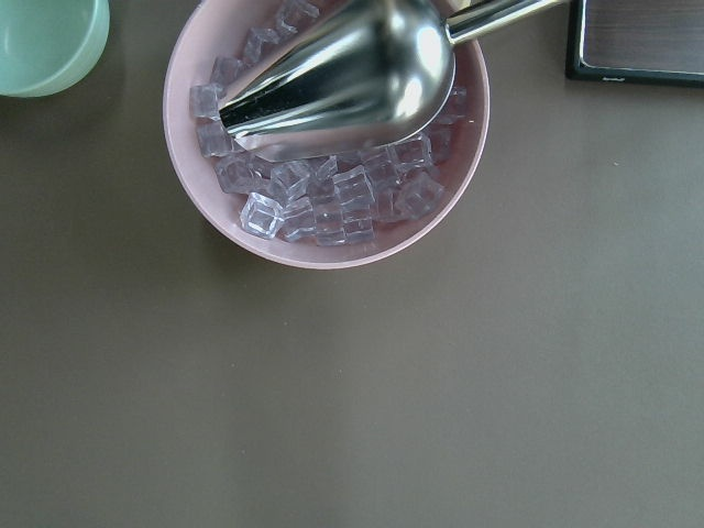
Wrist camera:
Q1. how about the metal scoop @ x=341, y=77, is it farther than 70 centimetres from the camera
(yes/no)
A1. No

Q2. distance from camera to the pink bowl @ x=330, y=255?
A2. Its depth is about 33.5 centimetres.

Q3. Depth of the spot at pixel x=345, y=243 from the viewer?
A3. About 35.8 centimetres from the camera.

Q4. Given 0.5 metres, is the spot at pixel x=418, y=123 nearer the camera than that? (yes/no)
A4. Yes

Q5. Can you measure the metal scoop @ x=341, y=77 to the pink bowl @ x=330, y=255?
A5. The distance is about 11.1 centimetres.

